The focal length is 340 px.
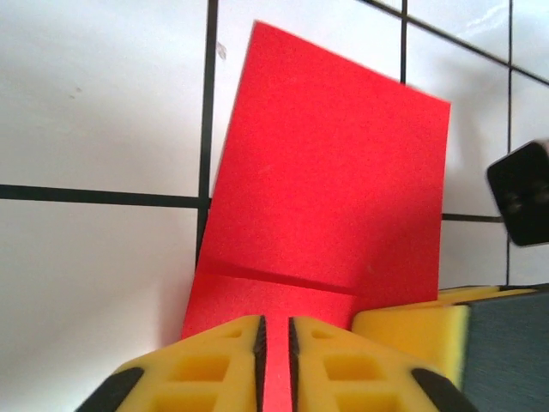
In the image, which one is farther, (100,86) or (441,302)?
(441,302)

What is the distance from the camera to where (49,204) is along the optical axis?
9.8 cm

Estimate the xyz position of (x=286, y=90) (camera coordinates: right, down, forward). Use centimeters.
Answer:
(0.5, -4.7, 13.6)

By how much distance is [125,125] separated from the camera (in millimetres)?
108

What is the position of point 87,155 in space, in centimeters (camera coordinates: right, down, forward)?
(-5.6, -1.6, 10.3)

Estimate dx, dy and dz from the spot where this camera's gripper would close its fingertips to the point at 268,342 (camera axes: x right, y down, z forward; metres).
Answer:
(-0.003, 0.015, 0.030)

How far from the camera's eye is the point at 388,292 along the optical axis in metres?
0.150

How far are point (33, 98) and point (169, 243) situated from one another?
5.8 cm

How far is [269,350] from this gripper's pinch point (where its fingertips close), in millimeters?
37

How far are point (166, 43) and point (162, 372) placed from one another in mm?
102

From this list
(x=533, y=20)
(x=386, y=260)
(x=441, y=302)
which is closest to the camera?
(x=441, y=302)

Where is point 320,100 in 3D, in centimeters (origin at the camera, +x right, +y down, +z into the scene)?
(2.0, -4.5, 14.2)

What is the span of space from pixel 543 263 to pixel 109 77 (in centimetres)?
28.6

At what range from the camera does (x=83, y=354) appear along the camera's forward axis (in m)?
0.101

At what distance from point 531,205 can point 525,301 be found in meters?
0.064

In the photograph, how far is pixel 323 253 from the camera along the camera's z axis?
135 millimetres

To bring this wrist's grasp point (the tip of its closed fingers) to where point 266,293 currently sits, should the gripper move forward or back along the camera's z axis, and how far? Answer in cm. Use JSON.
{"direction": "forward", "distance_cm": 3.1}

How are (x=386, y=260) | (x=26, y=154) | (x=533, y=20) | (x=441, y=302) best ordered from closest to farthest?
(x=26, y=154) → (x=441, y=302) → (x=386, y=260) → (x=533, y=20)

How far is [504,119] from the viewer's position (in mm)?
215

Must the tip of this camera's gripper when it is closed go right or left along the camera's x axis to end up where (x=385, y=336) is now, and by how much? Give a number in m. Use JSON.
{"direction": "right", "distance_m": 0.038}

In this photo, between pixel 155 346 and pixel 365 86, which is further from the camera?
pixel 365 86

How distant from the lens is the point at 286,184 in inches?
5.17

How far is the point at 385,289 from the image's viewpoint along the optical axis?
14.9 cm

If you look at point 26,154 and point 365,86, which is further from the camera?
point 365,86

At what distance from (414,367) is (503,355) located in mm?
56

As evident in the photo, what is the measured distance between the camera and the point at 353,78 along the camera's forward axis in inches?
5.98

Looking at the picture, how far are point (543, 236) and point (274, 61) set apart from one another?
13.6 centimetres
